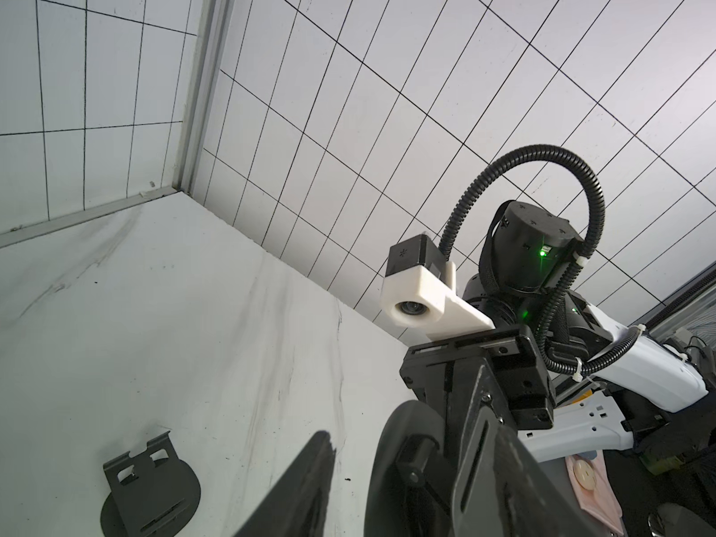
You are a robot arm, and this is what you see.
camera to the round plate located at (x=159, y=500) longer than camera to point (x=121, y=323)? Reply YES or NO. NO
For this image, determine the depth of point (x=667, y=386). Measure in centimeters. The camera sees point (x=667, y=386) at a depth of 28.6 centimeters.
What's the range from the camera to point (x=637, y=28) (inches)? The depth of point (x=637, y=28) is 15.3 inches.
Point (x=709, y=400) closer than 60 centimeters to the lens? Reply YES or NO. YES
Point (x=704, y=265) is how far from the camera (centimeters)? The distance from the camera to point (x=704, y=265) is 47.8 centimeters.
